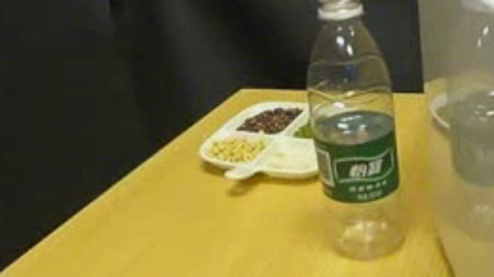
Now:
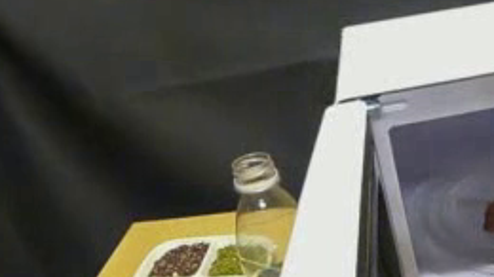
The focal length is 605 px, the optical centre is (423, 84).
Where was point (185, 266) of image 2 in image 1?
[272, 125]
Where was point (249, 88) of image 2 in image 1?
out of view
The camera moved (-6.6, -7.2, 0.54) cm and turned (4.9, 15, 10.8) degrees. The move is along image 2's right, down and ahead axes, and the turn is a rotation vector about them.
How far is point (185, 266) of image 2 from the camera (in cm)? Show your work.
In image 1: (272, 125)
Lens distortion: too large to triangulate
Depth by eye ≈ 59.9 cm
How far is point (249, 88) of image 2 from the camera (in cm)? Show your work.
In image 1: out of view, so can't triangulate
Depth by eye ≈ 78.8 cm
